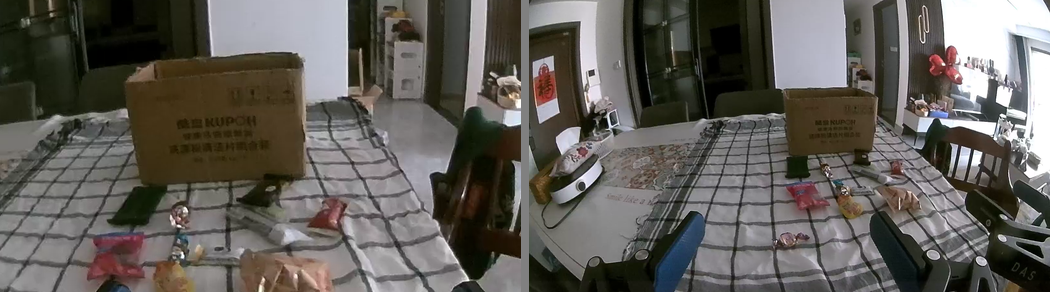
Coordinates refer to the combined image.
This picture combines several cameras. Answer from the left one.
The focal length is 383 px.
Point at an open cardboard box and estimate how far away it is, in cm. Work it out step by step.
Location: (221, 126)
Opposite edges: (130, 123), (305, 115)
Size in the image = sqrt((305 - 130)^2 + (123 - 115)^2) = 175 px
Actual size: about 22.9 cm
Depth = focal length * actual size / size in the image = 383 * 22.9 / 175 = 50.1 cm
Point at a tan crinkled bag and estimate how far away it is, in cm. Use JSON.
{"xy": [289, 278], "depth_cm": 28.8}
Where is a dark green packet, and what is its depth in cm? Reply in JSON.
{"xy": [137, 205], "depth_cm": 44.5}
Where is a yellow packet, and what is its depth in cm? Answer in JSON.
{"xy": [173, 282], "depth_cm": 30.6}
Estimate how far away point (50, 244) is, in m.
0.38
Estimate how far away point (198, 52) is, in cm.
158.6
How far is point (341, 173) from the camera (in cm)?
52.8
